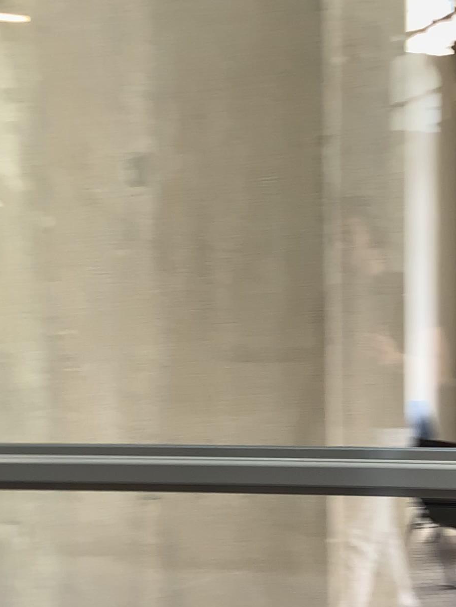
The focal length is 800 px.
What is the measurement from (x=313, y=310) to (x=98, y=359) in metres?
0.50

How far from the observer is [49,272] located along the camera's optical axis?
6.05 ft

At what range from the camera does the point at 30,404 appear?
72.8 inches

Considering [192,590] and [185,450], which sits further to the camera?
[192,590]

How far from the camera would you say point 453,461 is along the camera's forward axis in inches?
51.4

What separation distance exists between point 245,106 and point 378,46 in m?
0.37

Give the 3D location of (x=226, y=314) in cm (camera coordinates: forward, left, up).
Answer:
(178, 0, -2)

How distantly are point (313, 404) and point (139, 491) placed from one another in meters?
0.42

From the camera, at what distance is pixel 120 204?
1.81 meters

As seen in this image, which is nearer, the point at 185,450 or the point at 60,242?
the point at 185,450

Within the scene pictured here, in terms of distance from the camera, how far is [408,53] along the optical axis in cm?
188

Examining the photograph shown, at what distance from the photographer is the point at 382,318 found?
1.87 m

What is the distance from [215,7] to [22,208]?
61 cm

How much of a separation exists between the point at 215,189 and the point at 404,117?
480 millimetres

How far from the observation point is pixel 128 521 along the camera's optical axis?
5.98 feet

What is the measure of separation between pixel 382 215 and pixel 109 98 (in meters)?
0.67

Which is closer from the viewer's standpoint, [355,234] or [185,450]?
[185,450]

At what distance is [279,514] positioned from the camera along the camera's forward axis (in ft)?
5.77

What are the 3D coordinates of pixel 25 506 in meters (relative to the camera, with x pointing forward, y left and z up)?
(1.88, 0.47, -0.47)

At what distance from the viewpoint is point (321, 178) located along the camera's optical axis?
1.74 m

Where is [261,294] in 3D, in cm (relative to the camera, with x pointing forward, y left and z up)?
(176, -7, 2)
